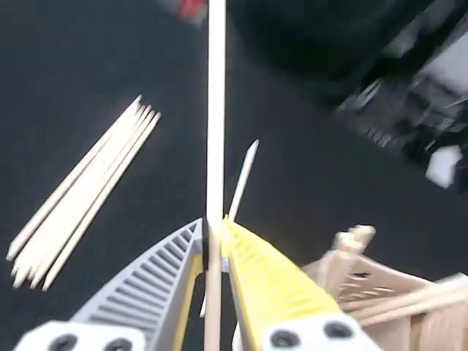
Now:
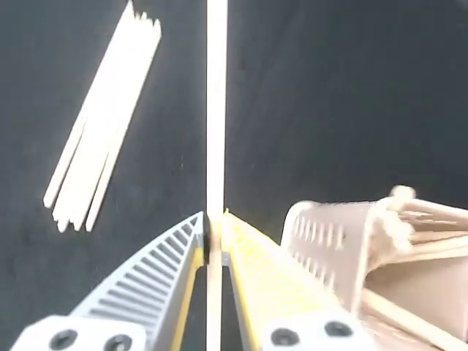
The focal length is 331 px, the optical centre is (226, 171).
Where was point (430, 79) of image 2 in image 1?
[365, 187]
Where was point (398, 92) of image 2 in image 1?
[341, 193]
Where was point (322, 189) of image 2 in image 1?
hidden
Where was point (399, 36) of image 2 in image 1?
[342, 151]
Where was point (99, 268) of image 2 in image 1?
hidden
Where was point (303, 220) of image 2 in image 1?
hidden
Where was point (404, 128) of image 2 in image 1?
[346, 222]
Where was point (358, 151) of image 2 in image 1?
[308, 235]
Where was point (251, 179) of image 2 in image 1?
hidden
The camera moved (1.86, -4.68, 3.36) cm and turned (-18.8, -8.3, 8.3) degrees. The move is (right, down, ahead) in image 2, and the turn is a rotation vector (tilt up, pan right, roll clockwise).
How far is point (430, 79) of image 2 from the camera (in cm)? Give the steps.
Match in image 1: (365, 187)
Lens distortion: small
Without the rotation = (365, 187) rotated by (18.8, 8.3, -8.3) degrees = (427, 45)
Shift in y = 45 − 79 = -34 px
Pixels from centre = 45 − 171 = -126 px
Depth = (focal length × move down − pixels from centre × move ahead) / shift = (331 × (-4.68) − (-126) × 3.36) / (-34) = (-1549.08 − (-423.36)) / (-34) = -1125.72 / (-34) = 33.1 cm
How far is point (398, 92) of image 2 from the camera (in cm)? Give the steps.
Match in image 1: (341, 193)
Lens distortion: small
Without the rotation = (341, 193) rotated by (18.8, 8.3, -8.3) degrees = (399, 57)
Shift in y = 57 − 92 = -35 px
Pixels from centre = 57 − 171 = -114 px
Depth = (focal length × move down − pixels from centre × move ahead) / shift = (331 × (-4.68) − (-114) × 3.36) / (-35) = (-1549.08 − (-383.04)) / (-35) = -1166.04 / (-35) = 33.3 cm
